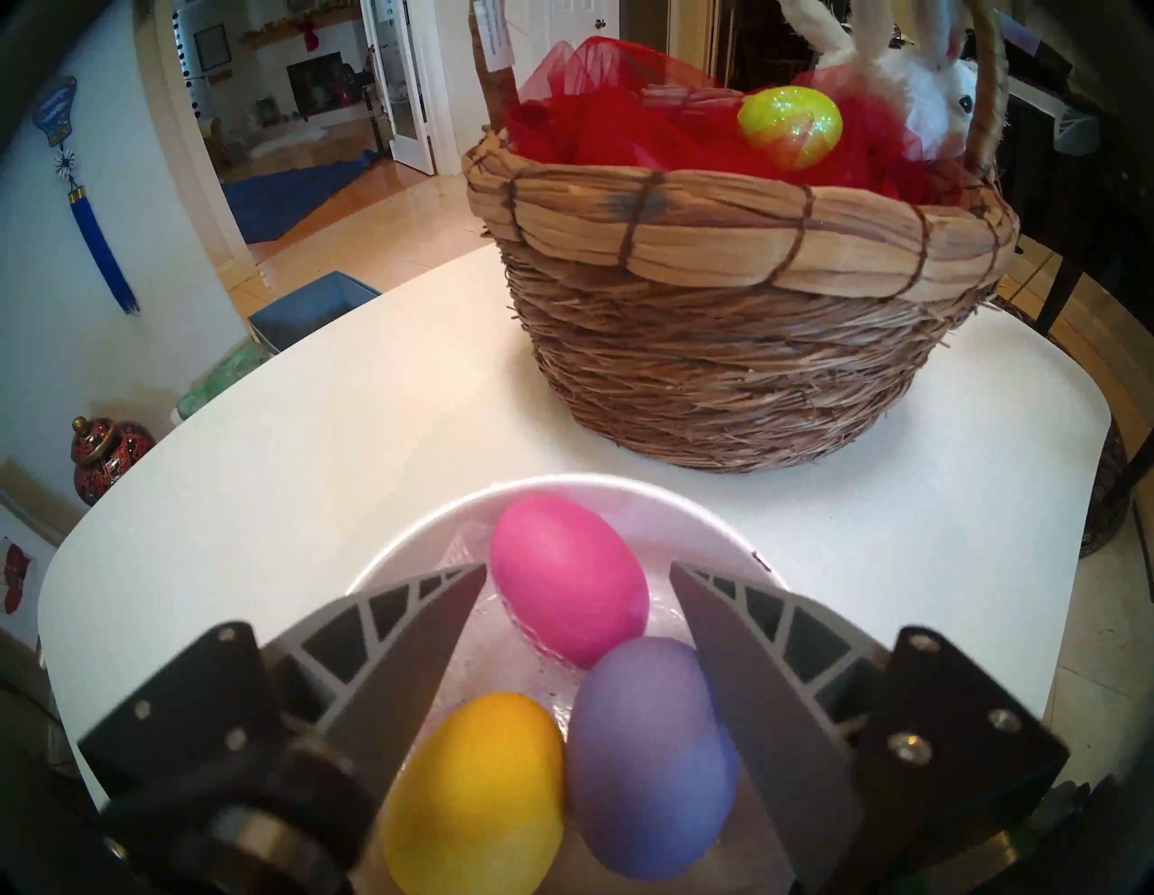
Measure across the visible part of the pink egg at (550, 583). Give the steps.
True span ≈ 3.8 cm
Endpoints: (512, 620), (611, 527)
Apparent span = √((611 - 512)² + (620 - 527)²) = 136 px
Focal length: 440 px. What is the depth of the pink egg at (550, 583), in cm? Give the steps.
Depth = focal length × true span / apparent span = 440 × 3.8 / 136 = 12.3 cm
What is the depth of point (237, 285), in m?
2.041
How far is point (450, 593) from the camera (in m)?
0.100
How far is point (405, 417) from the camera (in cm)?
23.6
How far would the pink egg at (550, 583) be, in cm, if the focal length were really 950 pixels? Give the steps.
Depth = focal length × true span / apparent span = 950 × 3.8 / 136 = 26.5 cm
